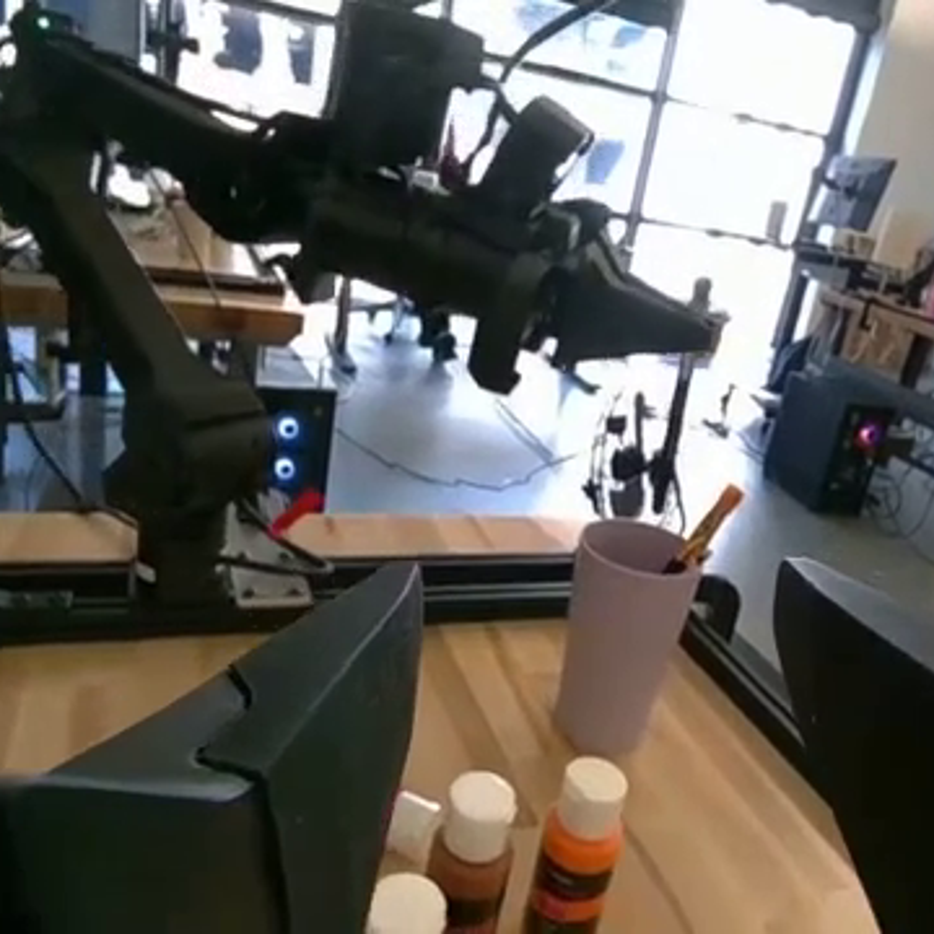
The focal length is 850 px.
gripper advance to level with the cup at x=618, y=636 = 33.4 cm.
Vertical end effector aim correction toward the cup at x=618, y=636 (wrist cam) = Down.
